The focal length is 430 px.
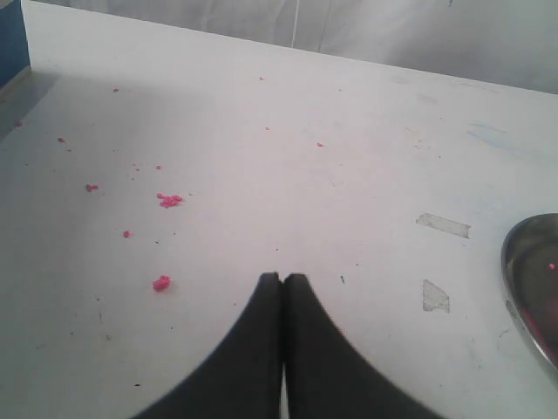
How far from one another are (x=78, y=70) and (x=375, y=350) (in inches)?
17.57

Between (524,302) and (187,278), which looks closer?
(187,278)

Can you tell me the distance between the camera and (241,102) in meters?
0.523

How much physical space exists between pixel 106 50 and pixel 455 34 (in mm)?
557

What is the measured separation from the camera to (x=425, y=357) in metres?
0.292

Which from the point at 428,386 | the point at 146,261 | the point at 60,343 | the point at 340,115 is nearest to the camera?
the point at 60,343

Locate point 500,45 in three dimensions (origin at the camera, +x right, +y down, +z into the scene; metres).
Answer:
(0.379, -0.247, 0.742)

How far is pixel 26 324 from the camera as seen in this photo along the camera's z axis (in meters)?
0.258

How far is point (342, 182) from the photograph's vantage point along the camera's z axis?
429mm

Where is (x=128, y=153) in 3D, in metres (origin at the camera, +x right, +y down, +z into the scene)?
(-0.139, -0.035, 0.401)

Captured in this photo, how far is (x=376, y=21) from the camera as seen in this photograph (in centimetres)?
72.8

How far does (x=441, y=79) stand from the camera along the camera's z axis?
708mm

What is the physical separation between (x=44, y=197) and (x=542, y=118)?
0.682 meters

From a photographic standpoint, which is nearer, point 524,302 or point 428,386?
point 428,386

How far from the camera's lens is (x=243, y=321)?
3.52 inches

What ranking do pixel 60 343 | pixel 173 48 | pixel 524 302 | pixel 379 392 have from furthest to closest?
1. pixel 173 48
2. pixel 524 302
3. pixel 60 343
4. pixel 379 392

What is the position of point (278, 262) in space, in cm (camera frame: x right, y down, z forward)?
(0.0, 5.5, 33.1)

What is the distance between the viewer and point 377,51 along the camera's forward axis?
2.490ft

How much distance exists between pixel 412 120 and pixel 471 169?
0.365 feet

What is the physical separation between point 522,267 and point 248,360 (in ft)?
1.225

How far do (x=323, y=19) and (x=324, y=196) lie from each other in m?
0.440

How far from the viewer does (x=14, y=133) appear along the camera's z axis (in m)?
0.392

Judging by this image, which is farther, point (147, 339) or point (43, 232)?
point (43, 232)
